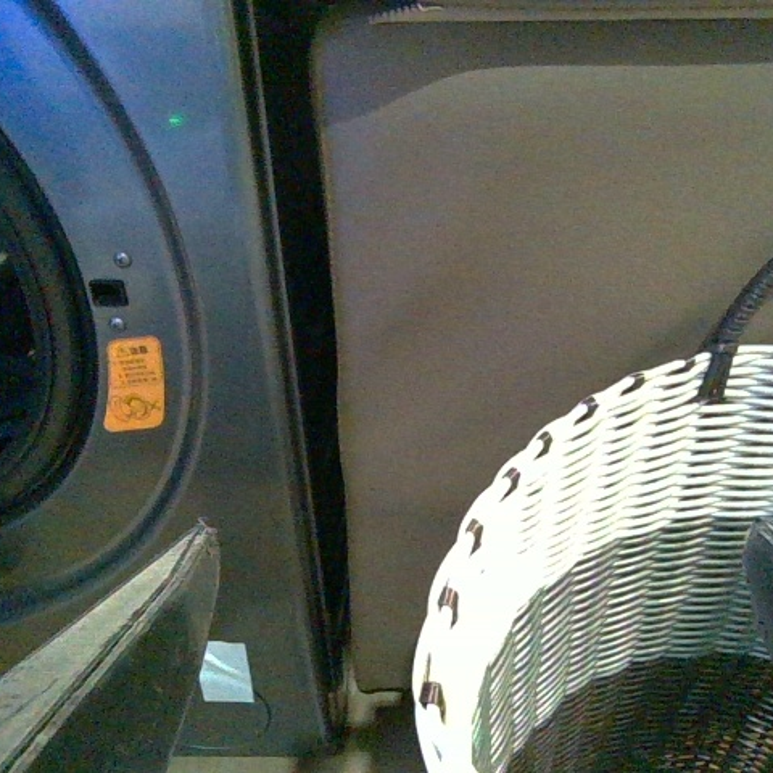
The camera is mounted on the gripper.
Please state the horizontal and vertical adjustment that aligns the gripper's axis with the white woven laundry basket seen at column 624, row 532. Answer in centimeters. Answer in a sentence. Move the gripper 11.2 centimetres to the right and 18.4 centimetres down.
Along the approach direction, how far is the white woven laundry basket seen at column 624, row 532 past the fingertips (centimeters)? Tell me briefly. Roughly 20.4 centimetres.
